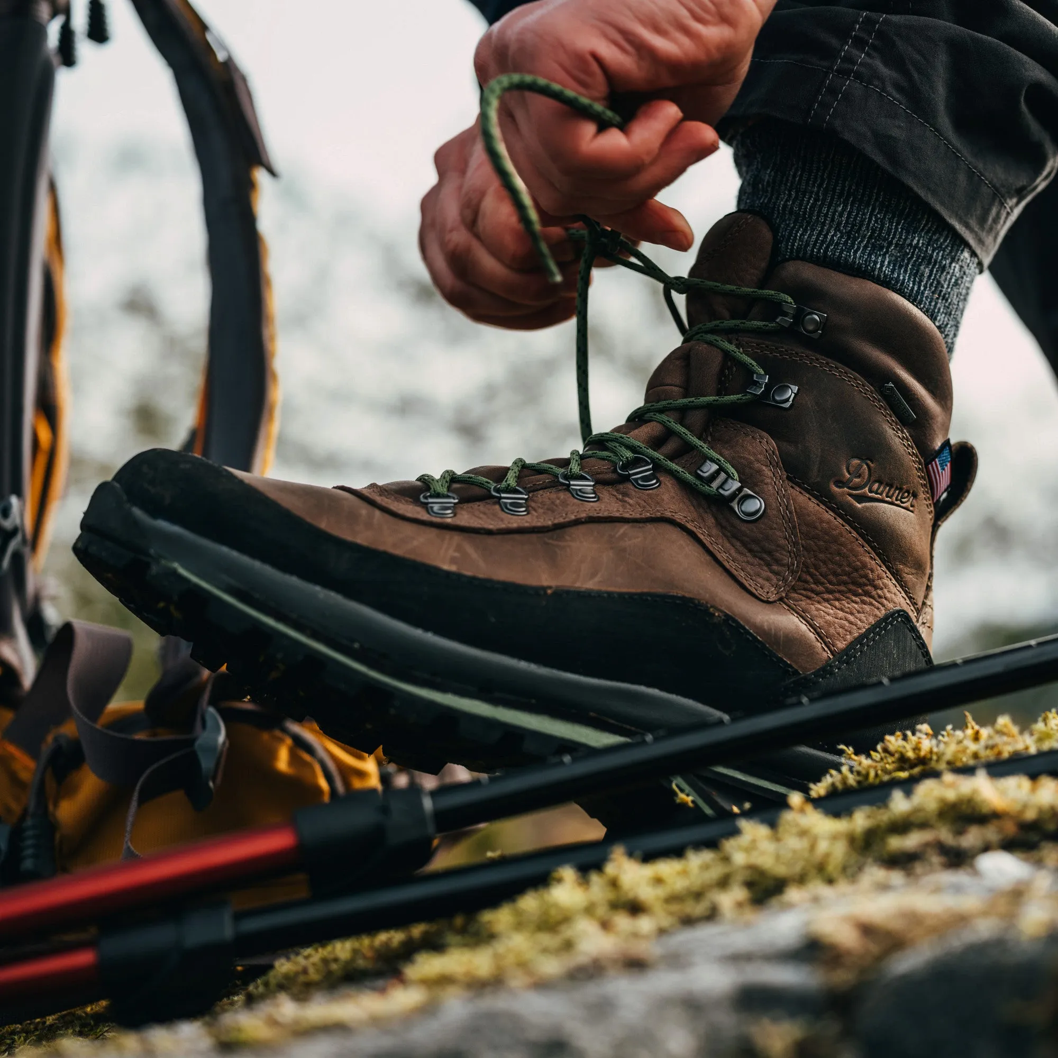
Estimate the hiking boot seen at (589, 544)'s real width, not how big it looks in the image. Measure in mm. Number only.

99

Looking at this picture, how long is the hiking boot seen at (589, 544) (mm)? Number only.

299

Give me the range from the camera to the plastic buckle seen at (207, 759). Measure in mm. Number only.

600

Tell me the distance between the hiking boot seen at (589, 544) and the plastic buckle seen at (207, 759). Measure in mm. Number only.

182

